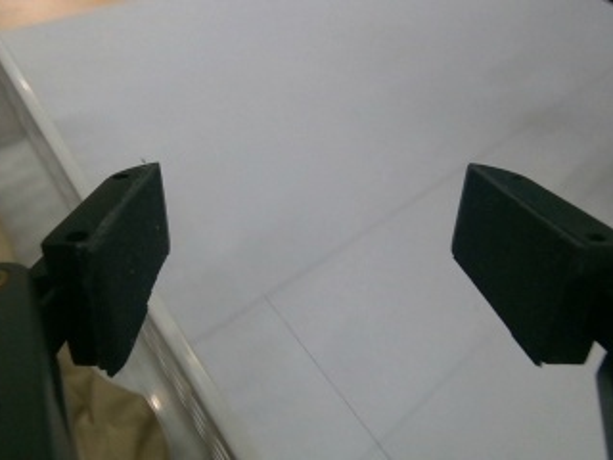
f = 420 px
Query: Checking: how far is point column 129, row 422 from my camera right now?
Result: 175 millimeters from the camera.
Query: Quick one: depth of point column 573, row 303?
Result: Looks like 78 millimeters.
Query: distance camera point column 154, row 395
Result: Point column 154, row 395 sits about 189 millimeters away.
